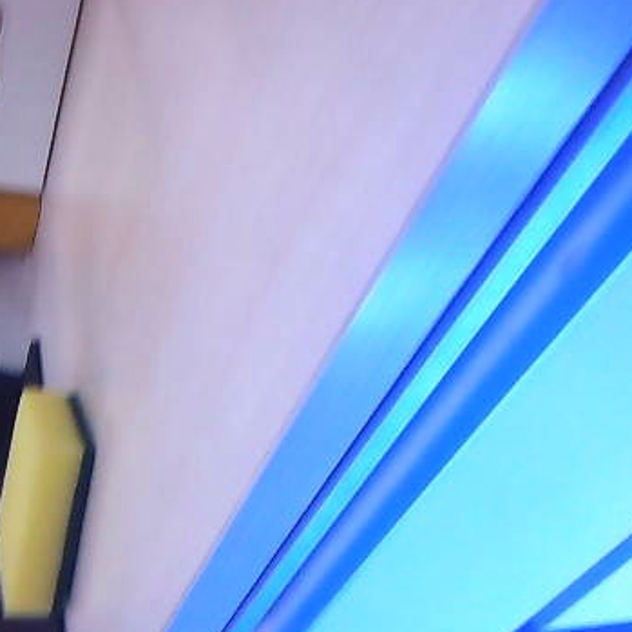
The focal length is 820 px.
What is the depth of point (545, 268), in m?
0.195
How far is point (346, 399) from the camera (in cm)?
21.9
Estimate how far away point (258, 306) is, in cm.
25.1
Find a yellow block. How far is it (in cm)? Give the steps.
Location: (46, 457)
Opposite edges: (15, 614), (57, 395)
Apparent size = sqrt((57 - 15)**2 + (614 - 395)**2) = 223 px
Real size ~ 12.0 cm
Depth = focal length * real size / apparent size = 820 * 12.0 / 223 = 44.1 cm
